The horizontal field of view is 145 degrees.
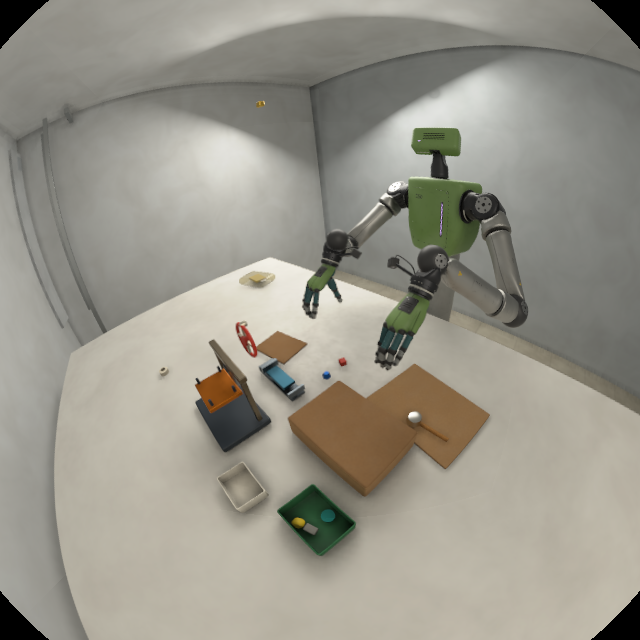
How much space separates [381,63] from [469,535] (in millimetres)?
3197

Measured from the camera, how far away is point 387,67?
4.915 ft

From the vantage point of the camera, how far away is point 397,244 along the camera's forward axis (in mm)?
2568

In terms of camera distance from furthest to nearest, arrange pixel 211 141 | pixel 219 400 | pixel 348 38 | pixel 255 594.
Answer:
pixel 211 141 → pixel 348 38 → pixel 219 400 → pixel 255 594

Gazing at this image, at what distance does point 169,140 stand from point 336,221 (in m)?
2.21

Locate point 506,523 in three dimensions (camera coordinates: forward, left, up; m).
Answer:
(0.310, -0.404, -0.440)

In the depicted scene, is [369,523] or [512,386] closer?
[369,523]

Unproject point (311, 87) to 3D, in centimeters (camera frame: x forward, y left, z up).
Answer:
(220.2, 10.6, 289.3)

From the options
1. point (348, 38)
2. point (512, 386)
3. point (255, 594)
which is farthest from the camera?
point (348, 38)

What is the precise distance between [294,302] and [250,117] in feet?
7.51

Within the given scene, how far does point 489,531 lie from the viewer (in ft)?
1.02

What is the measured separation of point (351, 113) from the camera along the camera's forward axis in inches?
82.44

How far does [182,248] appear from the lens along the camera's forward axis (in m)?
2.16

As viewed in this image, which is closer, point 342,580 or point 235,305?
point 342,580

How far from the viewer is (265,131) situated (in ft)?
7.17

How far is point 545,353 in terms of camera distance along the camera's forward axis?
5.379ft

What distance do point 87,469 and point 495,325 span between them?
9.690 ft

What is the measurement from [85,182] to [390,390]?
2657 millimetres

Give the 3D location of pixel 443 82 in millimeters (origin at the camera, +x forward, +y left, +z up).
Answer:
(1275, -1047, 2013)

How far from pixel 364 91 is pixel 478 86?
119.7 centimetres

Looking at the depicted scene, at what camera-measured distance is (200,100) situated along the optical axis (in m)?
1.59

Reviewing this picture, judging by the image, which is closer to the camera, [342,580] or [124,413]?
[342,580]

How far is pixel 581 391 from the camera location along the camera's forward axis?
1.675 feet
